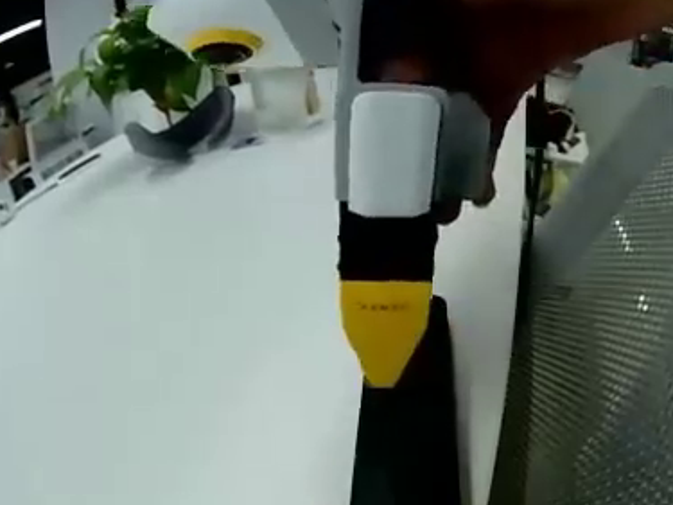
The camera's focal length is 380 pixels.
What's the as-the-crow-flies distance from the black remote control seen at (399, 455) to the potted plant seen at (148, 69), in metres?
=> 0.612 metres
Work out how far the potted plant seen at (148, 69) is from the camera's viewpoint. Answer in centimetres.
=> 48.9 centimetres
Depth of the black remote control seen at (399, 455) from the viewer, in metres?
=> 0.108 metres
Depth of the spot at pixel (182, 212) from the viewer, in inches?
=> 14.2 inches
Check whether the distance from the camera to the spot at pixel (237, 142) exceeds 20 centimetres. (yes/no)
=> yes
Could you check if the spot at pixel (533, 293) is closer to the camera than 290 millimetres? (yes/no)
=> yes
